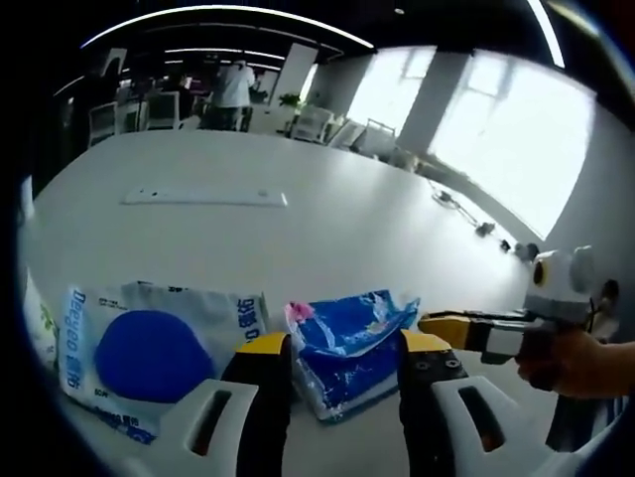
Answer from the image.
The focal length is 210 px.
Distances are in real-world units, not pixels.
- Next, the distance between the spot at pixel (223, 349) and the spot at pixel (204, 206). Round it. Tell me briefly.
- 23 centimeters or so.
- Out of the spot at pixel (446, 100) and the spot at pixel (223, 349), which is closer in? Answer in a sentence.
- That's the spot at pixel (223, 349).
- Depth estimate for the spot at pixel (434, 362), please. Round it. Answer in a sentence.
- It's 7 centimeters away.
